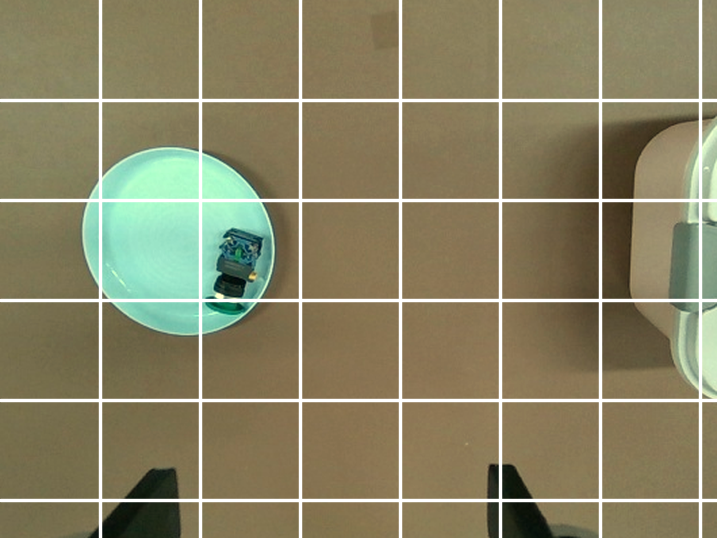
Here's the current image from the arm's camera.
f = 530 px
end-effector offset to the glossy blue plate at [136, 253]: Left 0.223 m; up 0.055 m; forward 0.362 m.
